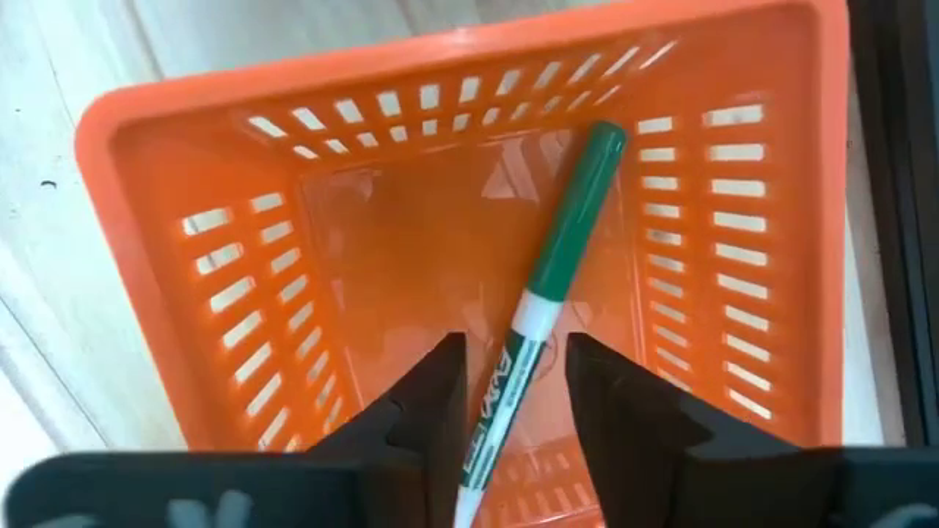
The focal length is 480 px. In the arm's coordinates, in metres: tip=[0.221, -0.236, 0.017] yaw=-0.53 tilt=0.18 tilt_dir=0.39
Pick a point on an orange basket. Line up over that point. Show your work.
Orange basket: at (192, 272)
Where the gripper would land: (497, 309)
Offset right in the image ≈ -0.059 m
Offset up in the image ≈ 0.023 m
Image right, in the arm's axes = (cos(yaw), sin(yaw)) = (cos(-0.53), sin(-0.53)) = (0.863, -0.506)
Image up, in the arm's axes = (-sin(yaw), cos(yaw)) = (0.506, 0.863)
Move = offset right × image right + offset up × image up = -0.059 × (0.863, -0.506) + 0.023 × (0.506, 0.863) = (-0.039, 0.050) m
Target = tip + move = (0.221, -0.236) + (-0.039, 0.050) = (0.182, -0.186) m
Length of the move = √((-0.039)² + 0.050²) = 0.063 m
Lined up to begin with (within 0.02 m)? 0.063 ≥ 0.02, so no
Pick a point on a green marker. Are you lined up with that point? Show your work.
Green marker: at (546, 299)
Where the gripper would land: (497, 309)
Offset right in the image ≈ 0.012 m
Offset up in the image ≈ 0.006 m
Image right, in the arm's axes = (cos(yaw), sin(yaw)) = (cos(-0.53), sin(-0.53)) = (0.863, -0.506)
Image up, in the arm's axes = (-sin(yaw), cos(yaw)) = (0.506, 0.863)
Move = offset right × image right + offset up × image up = 0.012 × (0.863, -0.506) + 0.006 × (0.506, 0.863) = (0.013, -0.001) m
Target = tip + move = (0.221, -0.236) + (0.013, -0.001) = (0.234, -0.237) m
Length of the move = √(0.013² + (-0.001)²) = 0.013 m
Lined up (within 0.02 m)? 0.013 < 0.02, so yes
